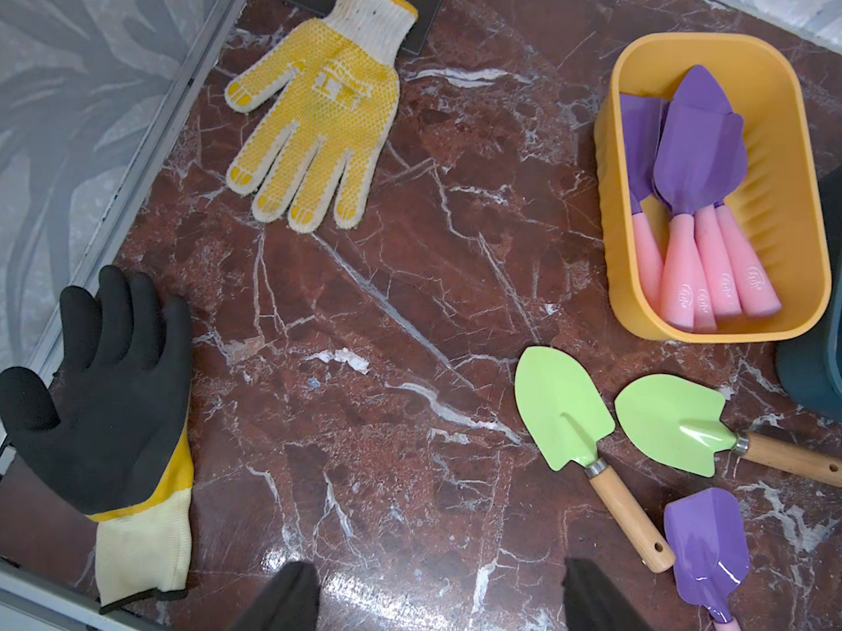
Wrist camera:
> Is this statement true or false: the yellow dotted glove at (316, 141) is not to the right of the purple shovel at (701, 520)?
true
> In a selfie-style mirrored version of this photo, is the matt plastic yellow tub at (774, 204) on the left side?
yes
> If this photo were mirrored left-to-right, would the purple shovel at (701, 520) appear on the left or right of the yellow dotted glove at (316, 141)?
left
